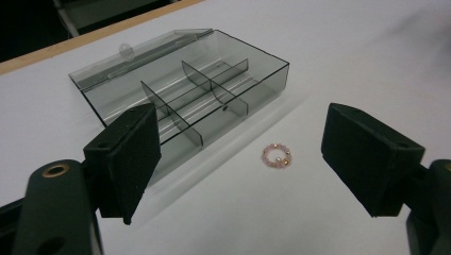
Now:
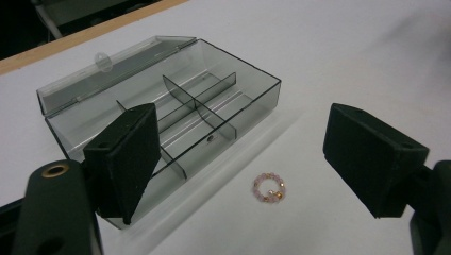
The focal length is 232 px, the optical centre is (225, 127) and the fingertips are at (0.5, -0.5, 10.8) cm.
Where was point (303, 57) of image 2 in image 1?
[311, 49]
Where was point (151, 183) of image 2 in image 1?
[168, 148]
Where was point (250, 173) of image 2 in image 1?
[260, 144]
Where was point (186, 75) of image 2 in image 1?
[202, 63]
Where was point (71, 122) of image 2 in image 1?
[103, 99]
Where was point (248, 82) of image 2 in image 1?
[259, 69]
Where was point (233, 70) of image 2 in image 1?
[245, 57]
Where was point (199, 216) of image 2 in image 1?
[213, 178]
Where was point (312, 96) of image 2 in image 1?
[318, 82]
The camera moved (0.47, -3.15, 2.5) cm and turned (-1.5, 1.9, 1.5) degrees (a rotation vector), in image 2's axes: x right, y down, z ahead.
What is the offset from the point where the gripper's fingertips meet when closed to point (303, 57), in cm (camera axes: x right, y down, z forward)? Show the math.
In image 1: (311, 49)
Lens distortion: small
Corrected for the turn = (311, 49) rotated by (1.5, -1.9, -1.5) degrees = (301, 41)
Disparity in y = 41 - 57 = -16 px
Pixels from centre = 41 - 127 = -86 px
Depth = (focal length · move down - pixels from centre · move ahead) / disparity = (232 · (-3.15) - (-86) · 2.5) / (-16) = (-730.8 - (-215)) / (-16) = -515.8 / (-16) = 32.2 cm
Right of the camera = (x - centre x) · depth / focal length = (303 - 225) · 32.2 / 232 = 10.8 cm
Down from the camera = (y - centre y) · depth / focal length = (57 - 127) · 32.2 / 232 = -9.7 cm
Offset = (right, down, depth) - fingertips = (10.8, -9.7, 32.2) - (0.5, -0.5, 10.8) = (10.3, -9.2, 21.4) cm
Between the fingers? no
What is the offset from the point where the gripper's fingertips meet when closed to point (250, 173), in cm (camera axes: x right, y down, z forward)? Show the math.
In image 1: (260, 144)
Lens distortion: small
Corrected for the turn = (260, 144) rotated by (1.5, -1.9, -1.5) degrees = (252, 137)
Disparity in y = 137 - 173 = -36 px
Pixels from centre = 137 - 127 = 10 px
Depth = (focal length · move down - pixels from centre · move ahead) / disparity = (232 · (-3.15) - 10 · 2.5) / (-36) = (-730.8 - 25) / (-36) = -755.8 / (-36) = 21.0 cm
Right of the camera = (x - centre x) · depth / focal length = (250 - 225) · 21.0 / 232 = 2.3 cm
Down from the camera = (y - centre y) · depth / focal length = (173 - 127) · 21.0 / 232 = 4.2 cm
Offset = (right, down, depth) - fingertips = (2.3, 4.2, 21.0) - (0.5, -0.5, 10.8) = (1.8, 4.7, 10.2) cm
Between the fingers? no
